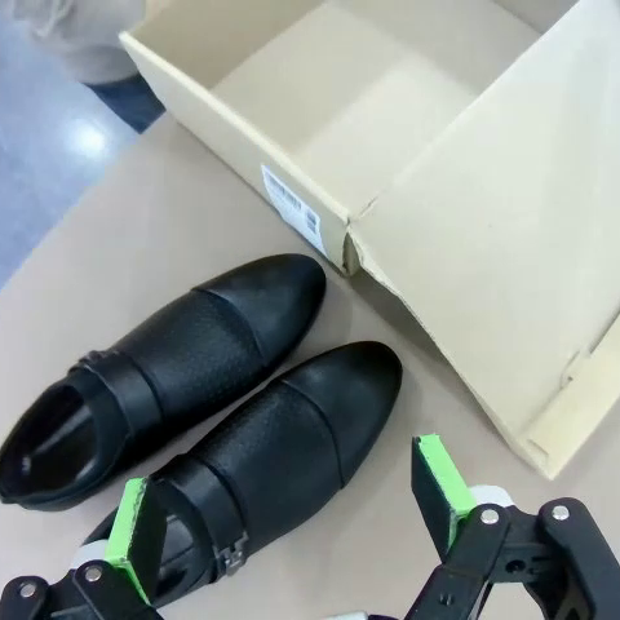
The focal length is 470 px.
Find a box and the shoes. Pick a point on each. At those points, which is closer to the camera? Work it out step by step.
Box: pixel (353, 91), depth ≈ 35.1 cm
Shoes: pixel (194, 358), depth ≈ 29.4 cm
Compare the depths: 29.4 < 35.1
Closer: shoes
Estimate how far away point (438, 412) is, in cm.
31.7
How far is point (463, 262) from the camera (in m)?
0.241
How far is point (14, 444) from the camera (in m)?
0.282
